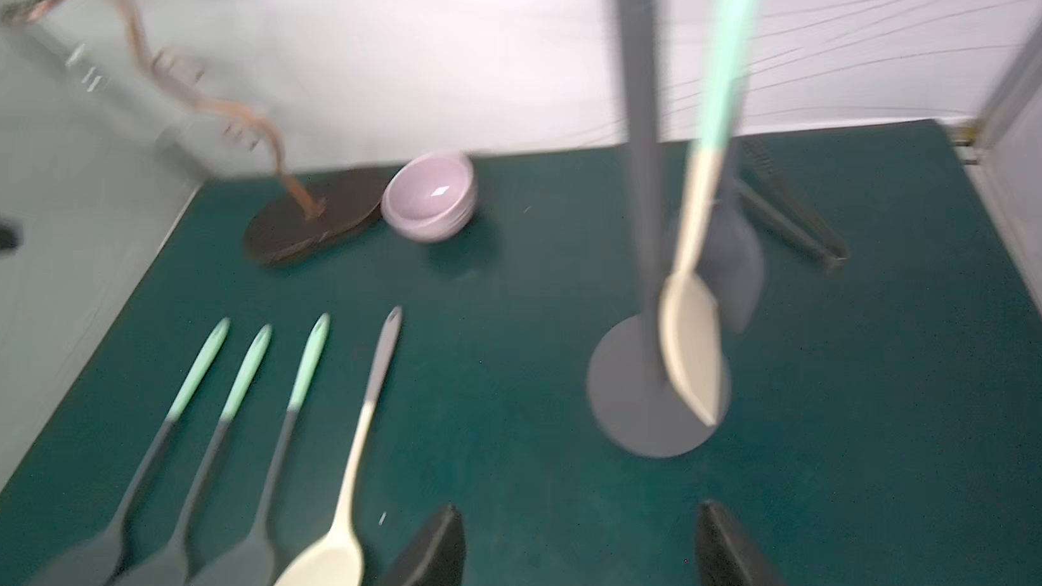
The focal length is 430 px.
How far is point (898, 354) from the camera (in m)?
0.407
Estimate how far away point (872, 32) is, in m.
0.468
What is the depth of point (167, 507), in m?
0.453
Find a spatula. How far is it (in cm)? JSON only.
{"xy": [88, 573], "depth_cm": 42.9}
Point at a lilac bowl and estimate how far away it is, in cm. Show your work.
Position in the image: (430, 190)
Endpoints: (382, 196), (476, 198)
Apparent span = sqrt((476 - 382)^2 + (198 - 196)^2) = 94 px
Physical span: about 11.9 cm
Distance = focal length * physical span / apparent span = 430 * 11.9 / 94 = 54.4 cm
